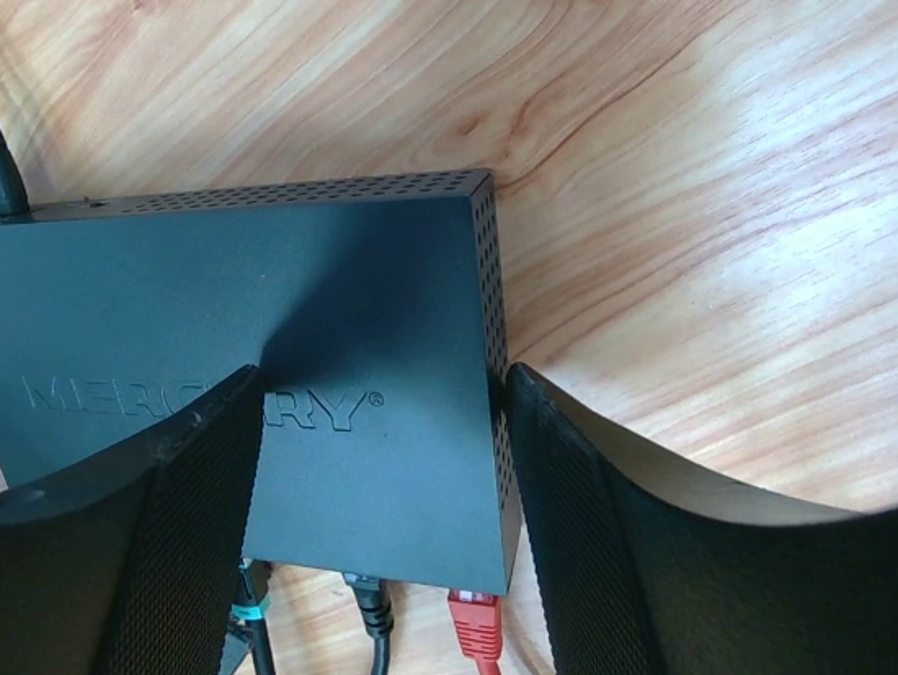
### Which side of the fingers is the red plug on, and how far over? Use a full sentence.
To line the gripper up with the red plug, it needs to move 0.9 inches to the right.

